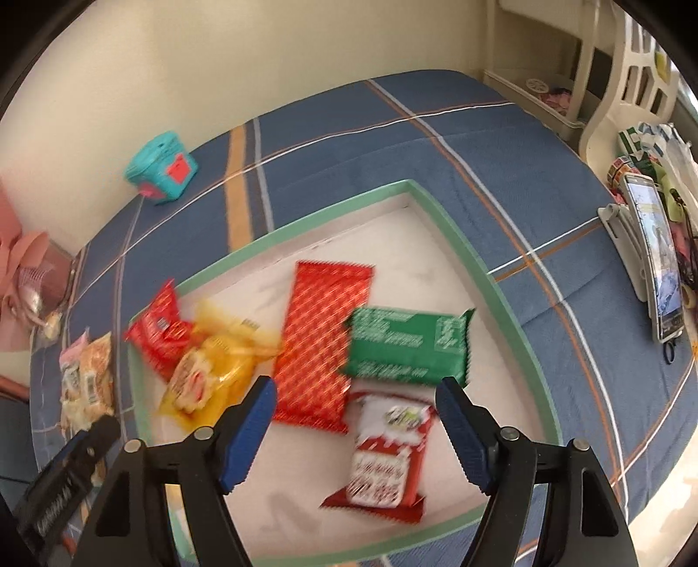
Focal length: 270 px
Q1. Which is farther out, the point at x=280, y=250 or the point at x=393, y=530?
A1. The point at x=280, y=250.

Q2. distance camera the point at x=532, y=438
Give it in meters.
A2. 0.135 m.

Q3. How far does the point at x=151, y=277 lie from the point of view of this shot? Give it in meters.
A3. 0.248 m.

Q4. From the camera's point of view, is the point at x=299, y=233 or the point at x=391, y=449 farther away?
A4. The point at x=299, y=233.

Q5. Depth of the point at x=505, y=158 from the viewer? Give it in meters.
A5. 0.223 m.

Q6. Estimate the distance that separates the point at x=532, y=438 and the point at x=505, y=158. Give it in meters.
A6. 0.267 m.

Q7. How long would a straight line from the point at x=391, y=449 to the point at x=151, y=277 be? Give it in meters.
A7. 0.305 m.

